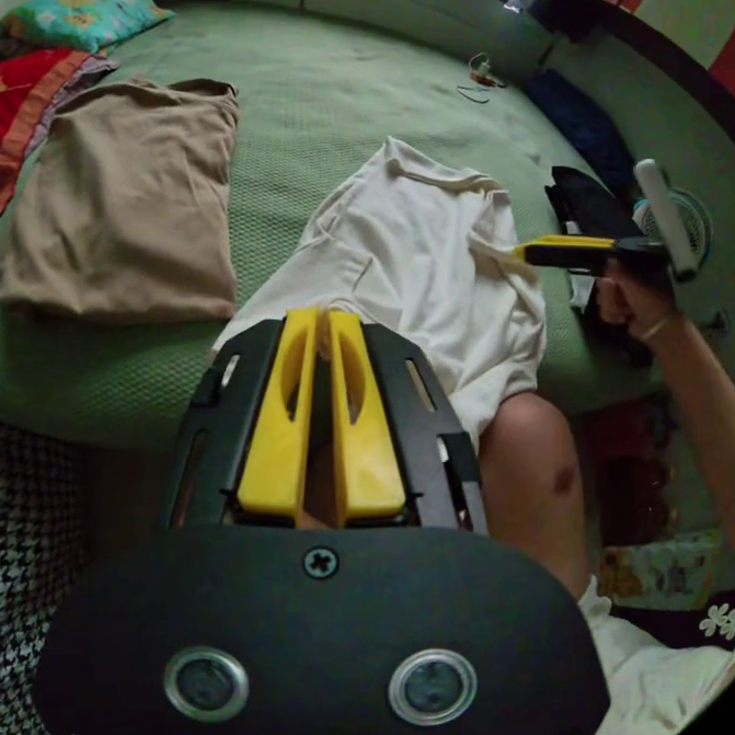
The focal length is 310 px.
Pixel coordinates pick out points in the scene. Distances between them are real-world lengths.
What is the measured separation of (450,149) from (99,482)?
3.553 feet

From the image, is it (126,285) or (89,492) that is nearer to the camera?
(126,285)

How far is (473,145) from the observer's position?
22.78 inches

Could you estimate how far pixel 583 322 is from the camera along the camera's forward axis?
481 mm

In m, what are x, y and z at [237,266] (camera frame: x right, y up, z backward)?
(-0.145, 0.112, -0.312)

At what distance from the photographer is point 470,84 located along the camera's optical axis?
2.722ft

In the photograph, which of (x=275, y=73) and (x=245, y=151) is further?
(x=275, y=73)

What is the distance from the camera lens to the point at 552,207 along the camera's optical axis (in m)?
0.592

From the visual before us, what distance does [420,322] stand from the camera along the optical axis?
37.2 centimetres

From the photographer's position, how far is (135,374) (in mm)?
248

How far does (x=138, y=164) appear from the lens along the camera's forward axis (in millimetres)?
225

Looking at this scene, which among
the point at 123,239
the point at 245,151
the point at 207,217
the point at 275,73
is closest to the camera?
the point at 123,239

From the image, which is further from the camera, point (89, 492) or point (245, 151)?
point (89, 492)

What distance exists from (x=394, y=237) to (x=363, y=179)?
10.8 centimetres

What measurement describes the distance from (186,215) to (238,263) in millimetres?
79

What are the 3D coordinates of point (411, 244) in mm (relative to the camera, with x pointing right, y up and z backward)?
(62, 162, -391)

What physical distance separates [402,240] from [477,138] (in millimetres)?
492

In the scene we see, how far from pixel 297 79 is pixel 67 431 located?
75.0 cm

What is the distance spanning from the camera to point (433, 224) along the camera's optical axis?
16.30 inches

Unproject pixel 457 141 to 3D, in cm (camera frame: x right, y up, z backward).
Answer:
(21.7, 48.8, -55.7)

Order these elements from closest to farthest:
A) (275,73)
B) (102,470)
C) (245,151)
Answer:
(245,151) → (275,73) → (102,470)

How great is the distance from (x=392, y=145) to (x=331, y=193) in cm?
17.1

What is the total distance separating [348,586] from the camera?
0.049 metres
